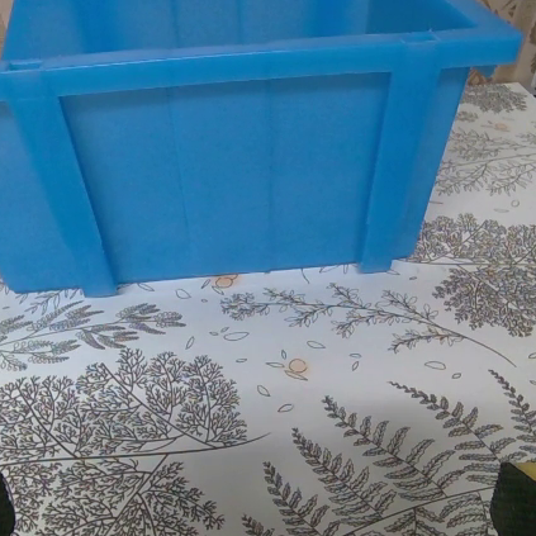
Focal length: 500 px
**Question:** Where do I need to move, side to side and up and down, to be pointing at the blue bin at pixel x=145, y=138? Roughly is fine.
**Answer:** Left: 4 cm, then up: 5 cm

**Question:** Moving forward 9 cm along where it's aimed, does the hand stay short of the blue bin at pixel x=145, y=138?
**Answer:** Yes

